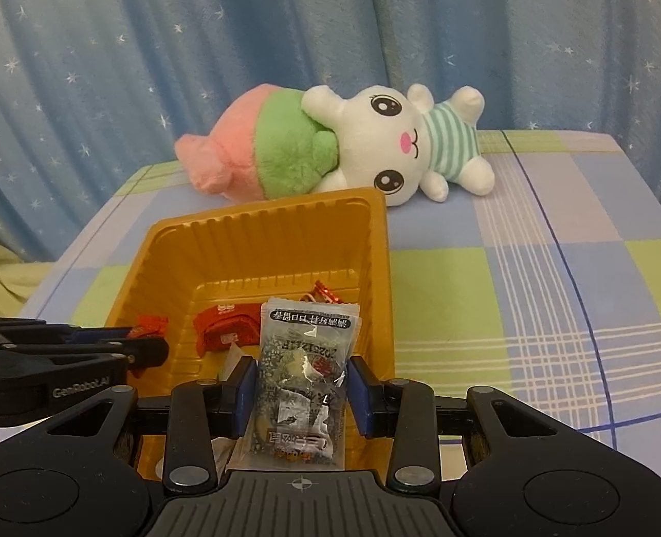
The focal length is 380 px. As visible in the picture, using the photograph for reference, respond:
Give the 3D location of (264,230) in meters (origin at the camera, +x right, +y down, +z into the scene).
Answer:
(-0.056, -0.032, 0.323)

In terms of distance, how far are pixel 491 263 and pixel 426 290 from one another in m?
0.065

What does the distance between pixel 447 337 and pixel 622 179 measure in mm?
314

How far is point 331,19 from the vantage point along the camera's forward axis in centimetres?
41.9

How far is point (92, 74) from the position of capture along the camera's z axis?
1.813ft

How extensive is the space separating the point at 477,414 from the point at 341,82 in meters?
0.494

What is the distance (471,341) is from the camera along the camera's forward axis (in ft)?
0.875

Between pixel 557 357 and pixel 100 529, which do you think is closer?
pixel 100 529

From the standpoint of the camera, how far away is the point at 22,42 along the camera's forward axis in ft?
1.593

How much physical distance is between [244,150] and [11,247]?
113.8 centimetres

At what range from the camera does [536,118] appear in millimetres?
488

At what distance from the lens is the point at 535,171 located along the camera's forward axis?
39.2 centimetres

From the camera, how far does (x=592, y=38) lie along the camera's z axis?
14.48 inches

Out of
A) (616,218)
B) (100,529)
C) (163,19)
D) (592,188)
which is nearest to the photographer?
(100,529)

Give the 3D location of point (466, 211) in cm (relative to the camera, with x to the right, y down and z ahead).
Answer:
(13.6, -5.6, 36.6)

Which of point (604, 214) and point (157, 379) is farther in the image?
point (604, 214)

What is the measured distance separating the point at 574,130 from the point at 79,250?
764 mm

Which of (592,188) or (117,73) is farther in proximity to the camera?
(117,73)

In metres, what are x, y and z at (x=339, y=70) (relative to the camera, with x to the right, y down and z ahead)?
(0.016, -0.266, 0.470)

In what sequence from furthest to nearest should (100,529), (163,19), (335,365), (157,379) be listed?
(163,19)
(157,379)
(335,365)
(100,529)

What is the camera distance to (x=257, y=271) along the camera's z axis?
0.347m

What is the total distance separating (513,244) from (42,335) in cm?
37.0

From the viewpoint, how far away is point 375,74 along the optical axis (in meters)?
0.482
